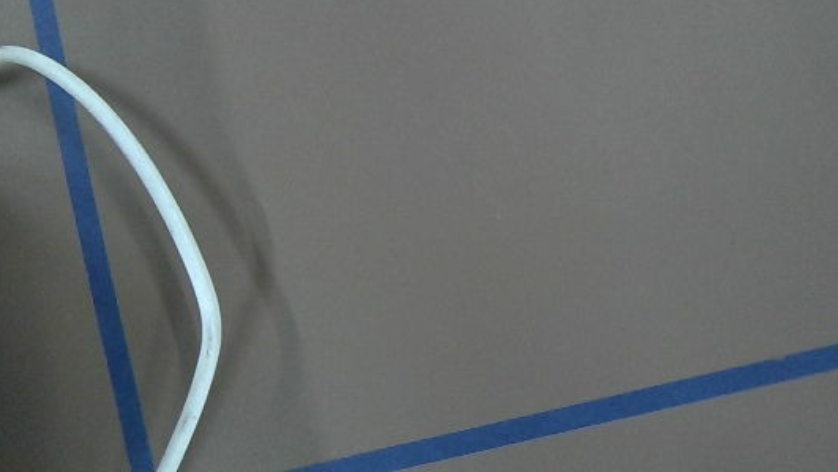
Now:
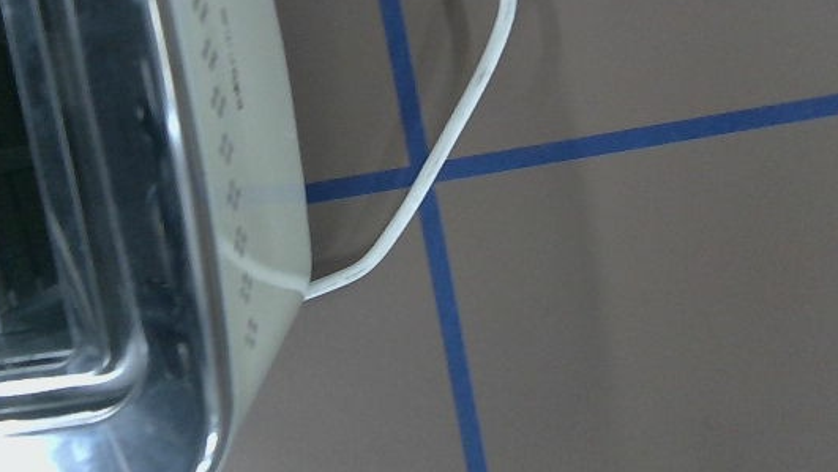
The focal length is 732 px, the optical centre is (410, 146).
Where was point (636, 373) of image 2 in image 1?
out of view
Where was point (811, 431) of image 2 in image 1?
out of view
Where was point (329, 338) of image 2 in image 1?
out of view
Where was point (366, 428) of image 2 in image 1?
out of view
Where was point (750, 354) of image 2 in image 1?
out of view
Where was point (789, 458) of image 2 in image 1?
out of view
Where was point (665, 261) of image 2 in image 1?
out of view
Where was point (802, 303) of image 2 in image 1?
out of view
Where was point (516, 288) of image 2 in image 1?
out of view
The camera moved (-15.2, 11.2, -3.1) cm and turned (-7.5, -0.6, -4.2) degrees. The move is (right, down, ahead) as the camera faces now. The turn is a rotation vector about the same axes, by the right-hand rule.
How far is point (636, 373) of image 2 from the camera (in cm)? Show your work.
In image 1: out of view, so can't triangulate
Depth by eye ≈ 36.9 cm
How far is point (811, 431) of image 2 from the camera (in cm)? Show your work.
In image 1: out of view, so can't triangulate
Depth by eye ≈ 37.0 cm
